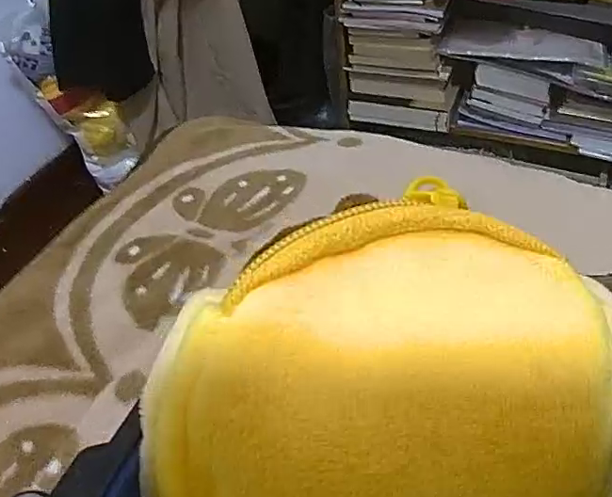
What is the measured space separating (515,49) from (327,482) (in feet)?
3.441

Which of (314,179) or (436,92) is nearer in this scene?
(314,179)

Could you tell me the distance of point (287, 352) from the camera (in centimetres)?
8.6

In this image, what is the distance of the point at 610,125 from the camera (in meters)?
0.995

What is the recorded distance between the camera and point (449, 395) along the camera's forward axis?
8.4cm

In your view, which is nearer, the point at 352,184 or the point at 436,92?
the point at 352,184

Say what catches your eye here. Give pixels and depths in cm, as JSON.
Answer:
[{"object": "round yellow plush pouch", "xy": [385, 435], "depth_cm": 8.2}]

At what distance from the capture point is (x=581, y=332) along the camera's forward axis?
9.0 cm

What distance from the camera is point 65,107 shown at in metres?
1.064

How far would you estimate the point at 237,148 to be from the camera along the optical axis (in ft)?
1.855

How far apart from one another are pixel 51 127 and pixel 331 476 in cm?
129.4

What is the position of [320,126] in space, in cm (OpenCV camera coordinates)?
(3.0, -27.3, 129.0)

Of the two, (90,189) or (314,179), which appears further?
(90,189)

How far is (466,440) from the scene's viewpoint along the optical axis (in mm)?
83

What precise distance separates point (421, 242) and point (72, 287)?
40.7cm

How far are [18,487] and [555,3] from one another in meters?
1.044

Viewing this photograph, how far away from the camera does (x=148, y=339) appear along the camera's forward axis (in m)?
0.385

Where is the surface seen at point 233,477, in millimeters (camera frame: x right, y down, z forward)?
(-11, 33, 80)
